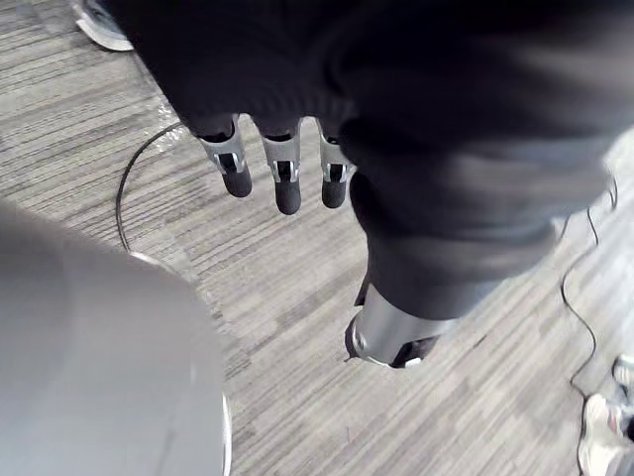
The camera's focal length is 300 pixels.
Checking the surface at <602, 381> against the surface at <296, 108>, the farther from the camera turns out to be the surface at <602, 381>.
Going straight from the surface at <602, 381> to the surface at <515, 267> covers 156.5 centimetres.
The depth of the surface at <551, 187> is 6.5 centimetres.
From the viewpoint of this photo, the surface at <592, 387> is 113.8 centimetres away.
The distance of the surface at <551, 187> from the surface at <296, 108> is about 6.4 centimetres.
